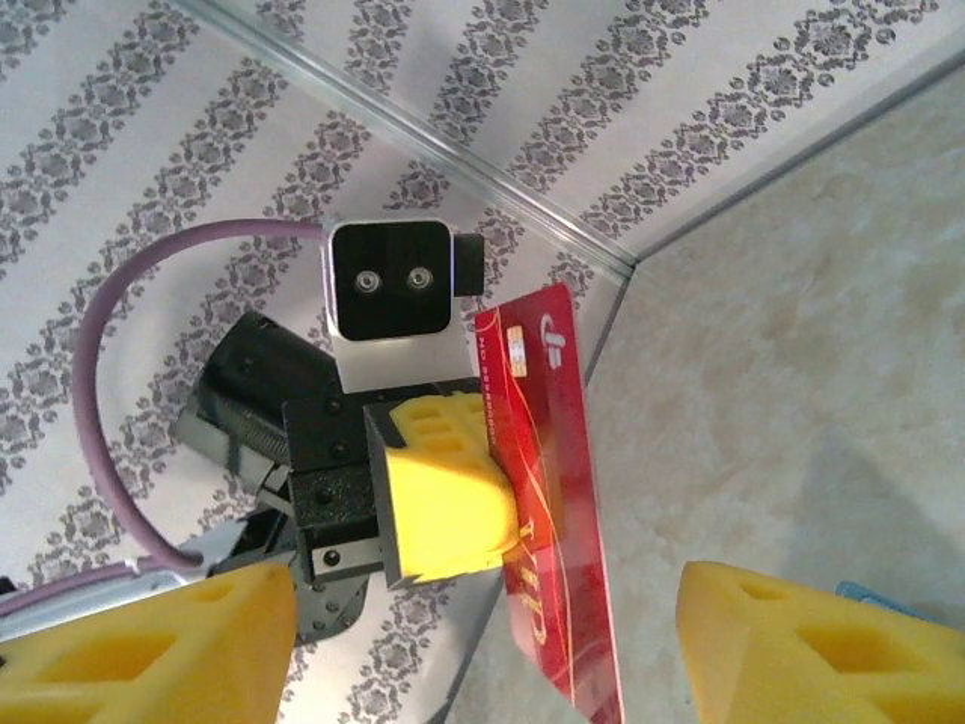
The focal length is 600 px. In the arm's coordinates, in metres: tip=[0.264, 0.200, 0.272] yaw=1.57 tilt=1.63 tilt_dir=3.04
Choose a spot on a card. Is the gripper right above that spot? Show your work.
Card: pixel (551, 498)
Going straight down, the gripper lands: right of the image
Gap right in the image ≈ 0.007 m, after correcting for the viewing angle (in raw pixels, the point is left of the landing spot)
Gap up in the image ≈ 0.027 m
Image right, in the arm's axes = (cos(yaw), sin(yaw)) = (cos(1.57), sin(1.57)) = (0.001, 1.000)
Image up, in the arm's axes = (-sin(yaw), cos(yaw)) = (-1.000, 0.001)
Move = gap right × image right + gap up × image up = 0.007 × (0.001, 1.000) + 0.027 × (-1.000, 0.001) = (-0.027, 0.007) m
Target = tip + move = (0.264, 0.200) + (-0.027, 0.007) = (0.237, 0.207) m
Length of the move = √((-0.027)² + 0.007²) = 0.028 m
Lined up (within 0.02 m)? 0.028 ≥ 0.02, so no
